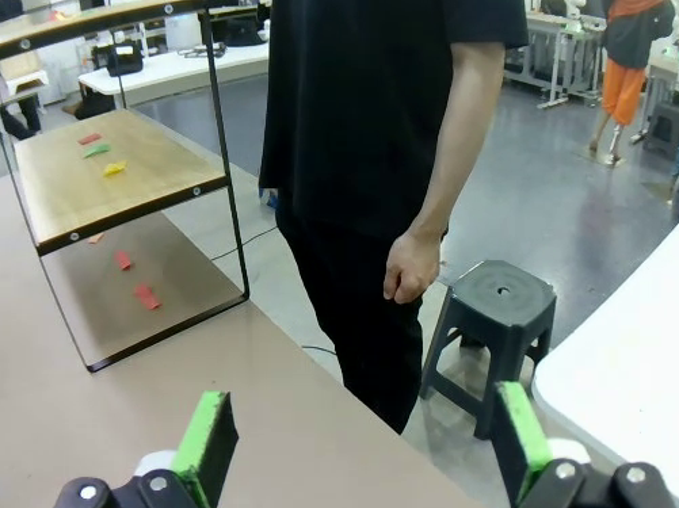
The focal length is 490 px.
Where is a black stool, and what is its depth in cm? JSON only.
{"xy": [492, 308], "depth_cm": 121.9}
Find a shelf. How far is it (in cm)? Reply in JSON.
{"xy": [147, 184], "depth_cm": 48.4}
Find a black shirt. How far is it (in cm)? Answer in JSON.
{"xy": [377, 76], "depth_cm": 61.3}
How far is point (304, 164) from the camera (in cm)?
73.4
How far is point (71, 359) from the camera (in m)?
0.492
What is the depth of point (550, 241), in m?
2.266
